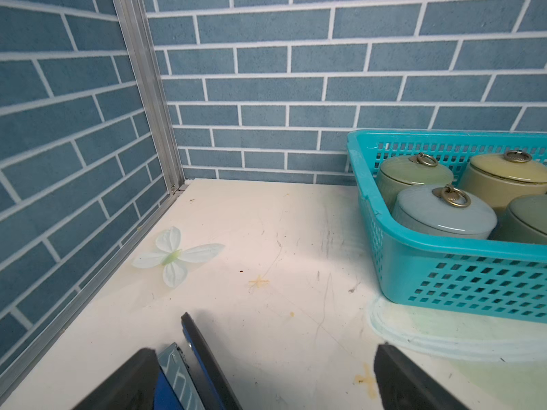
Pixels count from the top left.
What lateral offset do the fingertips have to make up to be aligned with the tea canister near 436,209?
15.5 cm right.
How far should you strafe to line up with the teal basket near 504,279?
18.9 cm right.
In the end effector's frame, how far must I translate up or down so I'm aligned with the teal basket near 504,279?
3.3 cm down.
